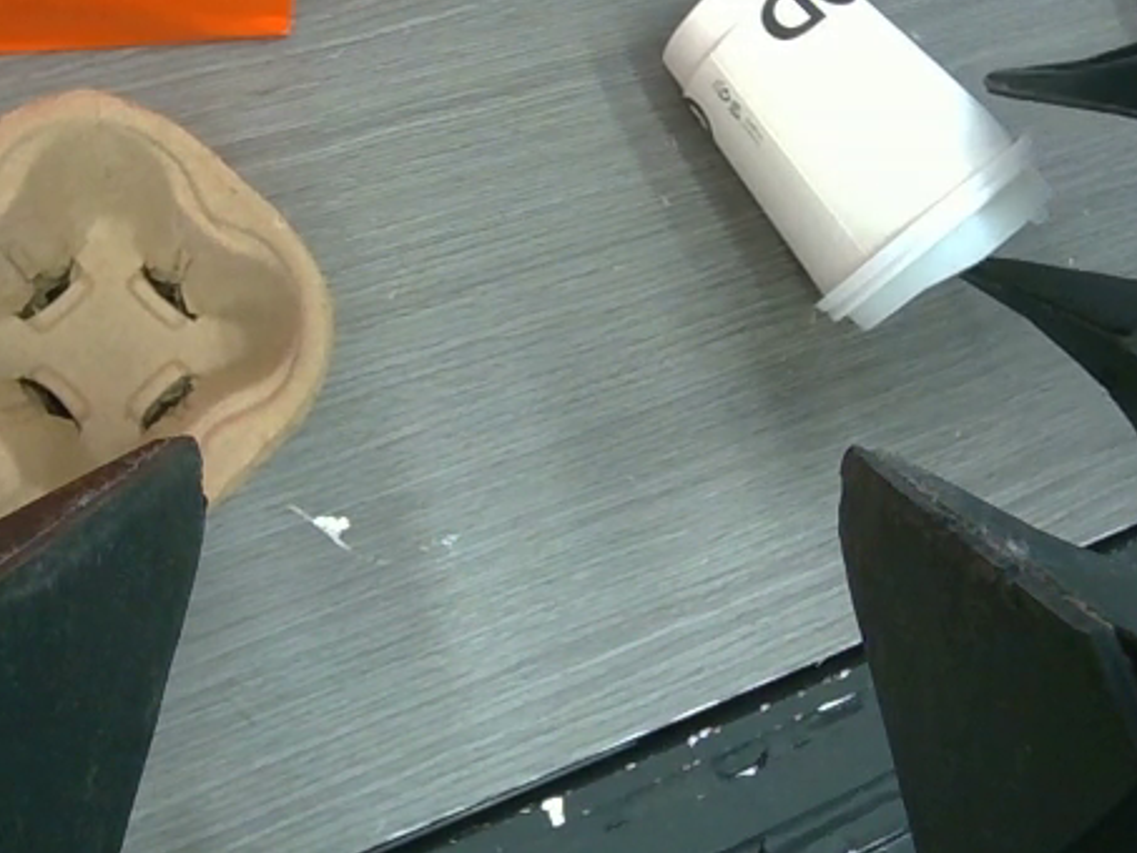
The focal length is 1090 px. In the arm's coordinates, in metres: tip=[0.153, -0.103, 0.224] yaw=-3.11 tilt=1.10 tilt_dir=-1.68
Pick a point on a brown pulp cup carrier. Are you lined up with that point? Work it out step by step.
Brown pulp cup carrier: pixel (81, 307)
Spot straight below the gripper: (362, 526)
Error right in the image: about -0.085 m
Error up in the image: about 0.059 m
Image right, in the arm's axes = (cos(yaw), sin(yaw)) = (cos(-3.11), sin(-3.11)) = (-1.000, -0.032)
Image up, in the arm's axes = (-sin(yaw), cos(yaw)) = (0.032, -1.000)
Move = error right * image right + error up * image up = -0.085 * (-1.000, -0.032) + 0.059 * (0.032, -1.000) = (0.087, -0.056) m
New position = tip + move = (0.153, -0.103) + (0.087, -0.056) = (0.240, -0.159) m
Distance to move = sqrt(0.087^2 + (-0.056)^2) = 0.103 m
Lined up (within 0.02 m)? 0.103 >= 0.02, so no
